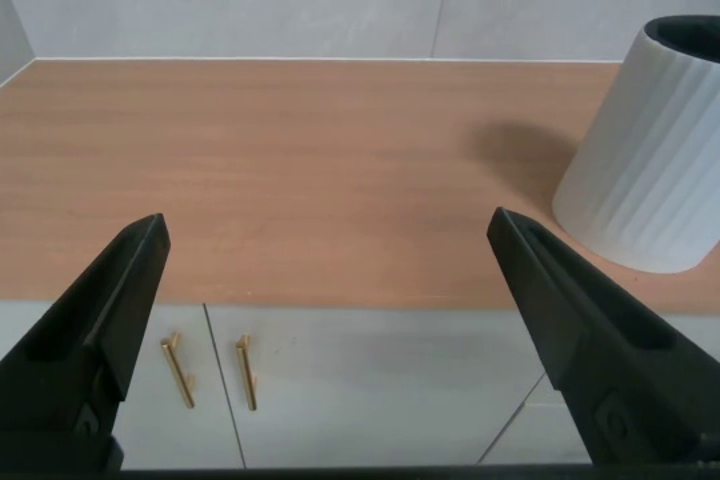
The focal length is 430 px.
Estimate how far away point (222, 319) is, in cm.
41.2
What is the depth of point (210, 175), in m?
0.515
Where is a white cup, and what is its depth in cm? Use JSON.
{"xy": [660, 147], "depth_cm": 33.9}
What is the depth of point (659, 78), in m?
0.323
